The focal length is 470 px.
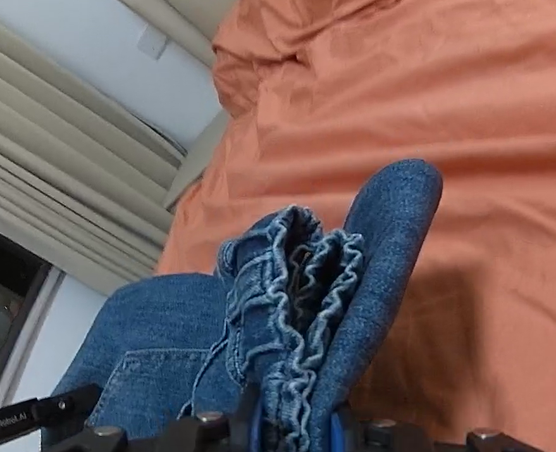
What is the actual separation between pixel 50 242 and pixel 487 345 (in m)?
1.26

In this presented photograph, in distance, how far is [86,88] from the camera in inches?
59.99

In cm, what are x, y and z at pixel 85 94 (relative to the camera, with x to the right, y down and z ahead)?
(-67.0, -47.8, 152.3)

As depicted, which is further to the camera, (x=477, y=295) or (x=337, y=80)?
(x=337, y=80)

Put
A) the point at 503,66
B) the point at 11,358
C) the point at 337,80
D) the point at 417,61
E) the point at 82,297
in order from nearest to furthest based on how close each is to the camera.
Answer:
the point at 503,66
the point at 417,61
the point at 337,80
the point at 11,358
the point at 82,297

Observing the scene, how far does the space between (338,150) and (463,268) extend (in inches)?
7.85

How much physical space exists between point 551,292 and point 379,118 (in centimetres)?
22.9

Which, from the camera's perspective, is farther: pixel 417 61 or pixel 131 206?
pixel 131 206

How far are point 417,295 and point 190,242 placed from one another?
15.22 inches

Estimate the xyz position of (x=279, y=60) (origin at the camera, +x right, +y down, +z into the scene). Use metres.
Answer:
(0.002, -0.286, 0.780)

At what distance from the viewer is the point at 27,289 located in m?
1.49

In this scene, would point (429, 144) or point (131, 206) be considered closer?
point (429, 144)

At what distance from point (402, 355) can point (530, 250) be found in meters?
0.09

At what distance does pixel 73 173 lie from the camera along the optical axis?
4.392 ft

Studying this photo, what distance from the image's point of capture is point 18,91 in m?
1.33

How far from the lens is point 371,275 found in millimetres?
137

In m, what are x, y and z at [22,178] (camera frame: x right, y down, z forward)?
(-0.737, -0.156, 1.226)

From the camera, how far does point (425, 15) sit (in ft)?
1.45

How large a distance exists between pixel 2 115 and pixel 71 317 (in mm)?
667

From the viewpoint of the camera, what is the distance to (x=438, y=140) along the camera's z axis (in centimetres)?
30.8

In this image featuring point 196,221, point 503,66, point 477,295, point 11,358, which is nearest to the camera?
point 477,295

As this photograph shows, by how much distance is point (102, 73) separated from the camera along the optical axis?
1.55m

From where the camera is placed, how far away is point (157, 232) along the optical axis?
143.8 cm
